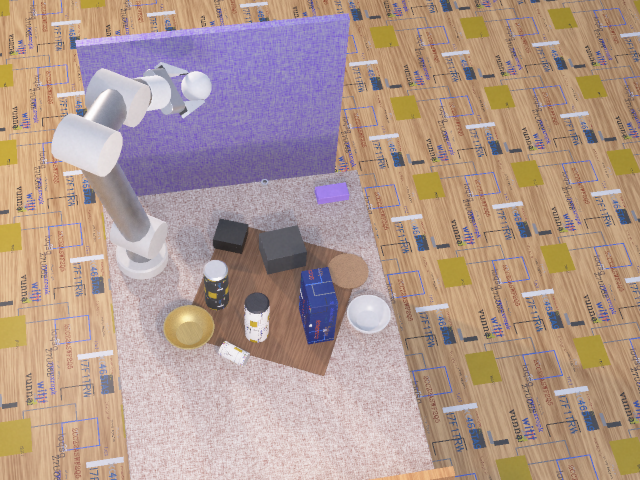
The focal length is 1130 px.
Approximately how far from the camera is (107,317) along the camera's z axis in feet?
11.52

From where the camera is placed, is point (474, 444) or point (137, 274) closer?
point (137, 274)

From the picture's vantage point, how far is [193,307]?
2496mm

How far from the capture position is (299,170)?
313.4 cm

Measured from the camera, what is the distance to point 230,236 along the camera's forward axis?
2597 millimetres

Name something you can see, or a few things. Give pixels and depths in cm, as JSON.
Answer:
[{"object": "box", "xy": [282, 249], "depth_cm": 255.5}, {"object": "ball", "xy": [196, 86], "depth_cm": 246.4}]

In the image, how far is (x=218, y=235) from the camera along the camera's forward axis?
259.7 cm

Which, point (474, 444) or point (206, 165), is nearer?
point (206, 165)

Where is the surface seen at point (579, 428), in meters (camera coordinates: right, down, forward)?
(0.777, 0.564, 3.379)

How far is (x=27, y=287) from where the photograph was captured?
3.56 meters

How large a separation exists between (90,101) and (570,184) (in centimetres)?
213.8

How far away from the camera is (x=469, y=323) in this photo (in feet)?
11.69

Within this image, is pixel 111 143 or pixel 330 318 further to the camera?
pixel 330 318

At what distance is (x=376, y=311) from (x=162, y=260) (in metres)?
0.50

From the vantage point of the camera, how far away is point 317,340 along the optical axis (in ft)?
8.15

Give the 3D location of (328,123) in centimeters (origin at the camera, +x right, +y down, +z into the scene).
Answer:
(2.2, -30.8, 298.7)

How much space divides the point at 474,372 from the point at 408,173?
780mm

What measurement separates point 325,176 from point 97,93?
0.73 meters
